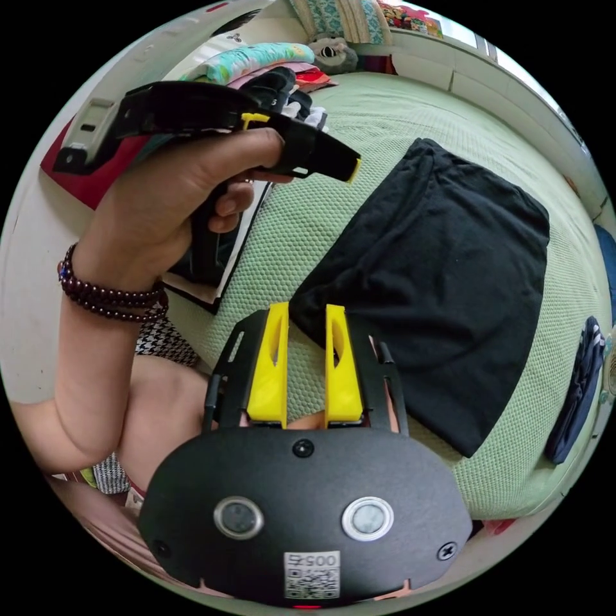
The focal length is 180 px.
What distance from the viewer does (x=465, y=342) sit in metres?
0.144

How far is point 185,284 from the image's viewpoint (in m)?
0.203

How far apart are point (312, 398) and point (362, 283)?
0.442ft

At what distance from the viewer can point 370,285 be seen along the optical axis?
0.178m

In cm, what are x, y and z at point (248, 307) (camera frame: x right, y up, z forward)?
(-8.3, 0.9, 22.9)

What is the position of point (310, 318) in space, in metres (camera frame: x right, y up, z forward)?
(0.000, -0.005, 0.192)

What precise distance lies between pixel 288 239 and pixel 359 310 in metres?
0.130

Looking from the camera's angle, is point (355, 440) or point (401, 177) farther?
point (401, 177)

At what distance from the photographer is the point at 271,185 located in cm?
22.0

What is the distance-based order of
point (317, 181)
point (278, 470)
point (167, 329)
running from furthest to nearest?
1. point (167, 329)
2. point (317, 181)
3. point (278, 470)

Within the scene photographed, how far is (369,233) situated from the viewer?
0.611 feet

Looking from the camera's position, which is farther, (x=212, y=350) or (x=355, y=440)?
(x=212, y=350)

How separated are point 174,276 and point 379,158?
0.357 metres

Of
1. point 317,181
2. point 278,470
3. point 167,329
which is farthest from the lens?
point 167,329

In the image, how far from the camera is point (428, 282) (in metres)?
0.166

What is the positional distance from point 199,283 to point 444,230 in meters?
0.309

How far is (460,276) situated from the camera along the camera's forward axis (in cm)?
15.7

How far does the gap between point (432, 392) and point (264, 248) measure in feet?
0.870

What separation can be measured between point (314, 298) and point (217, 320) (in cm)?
15.1

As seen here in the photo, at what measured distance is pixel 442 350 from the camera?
15.2 cm

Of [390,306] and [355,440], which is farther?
[390,306]

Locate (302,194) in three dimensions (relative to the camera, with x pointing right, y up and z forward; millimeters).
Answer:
(-12, 172, 226)

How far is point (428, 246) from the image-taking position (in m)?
0.170
